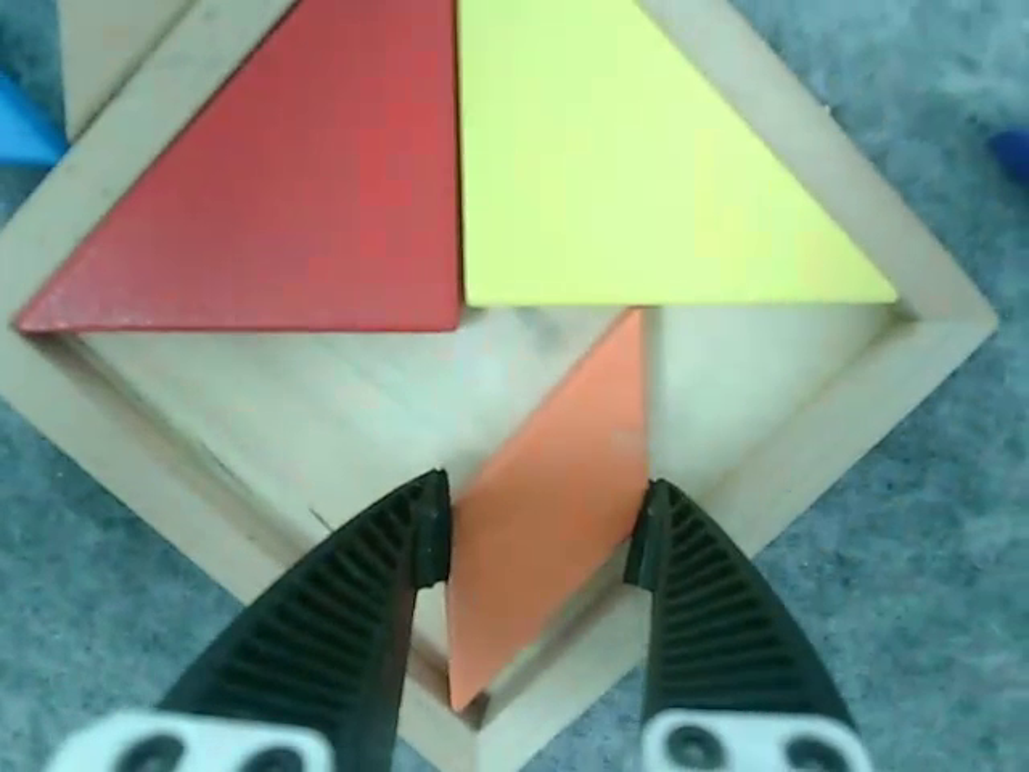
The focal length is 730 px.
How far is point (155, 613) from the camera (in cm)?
13.6
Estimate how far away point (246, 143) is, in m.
0.122
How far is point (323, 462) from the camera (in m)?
0.137
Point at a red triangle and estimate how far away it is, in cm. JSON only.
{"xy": [306, 193], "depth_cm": 12.3}
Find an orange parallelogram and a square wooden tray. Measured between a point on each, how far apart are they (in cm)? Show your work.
Orange parallelogram: at (547, 483), depth ≈ 13.1 cm
Square wooden tray: at (145, 483), depth ≈ 13.1 cm
Offset across the image ≈ 7.2 cm
Depth offset = 13.1 − 13.1 = 0.0 cm
Straight-line distance = √(offset across the image² + depth offset²) = √(7.2² + 0.0²) = 7.2 cm
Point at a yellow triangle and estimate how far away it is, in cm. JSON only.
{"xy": [627, 161], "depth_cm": 12.0}
